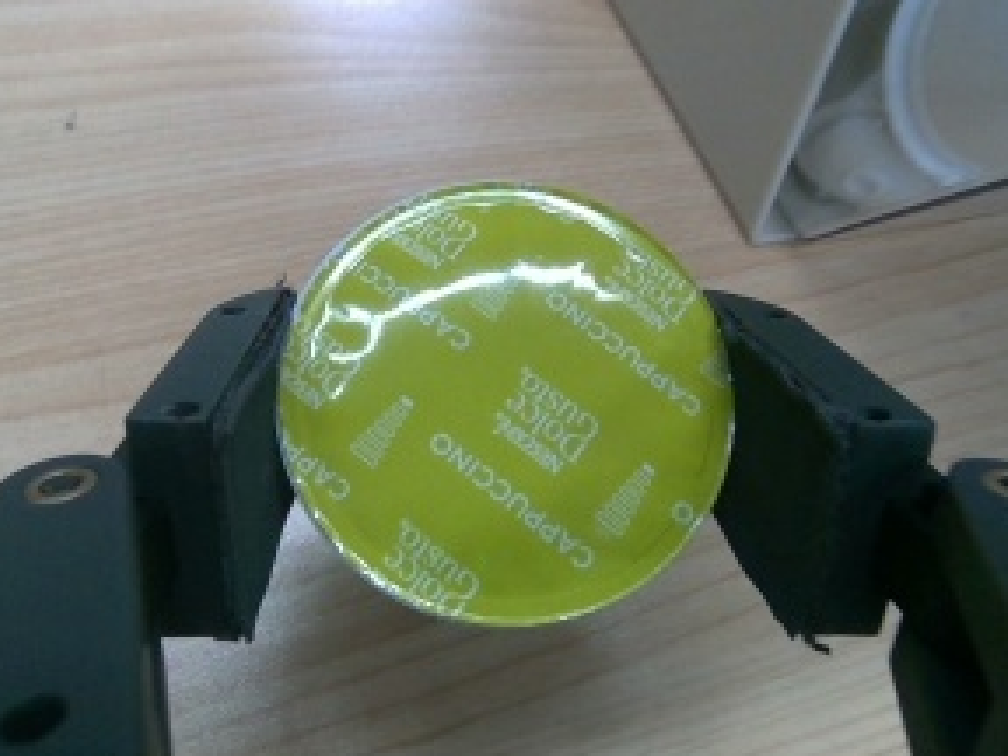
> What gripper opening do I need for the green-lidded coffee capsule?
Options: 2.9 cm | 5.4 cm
5.4 cm
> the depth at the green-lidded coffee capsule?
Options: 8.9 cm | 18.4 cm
8.9 cm
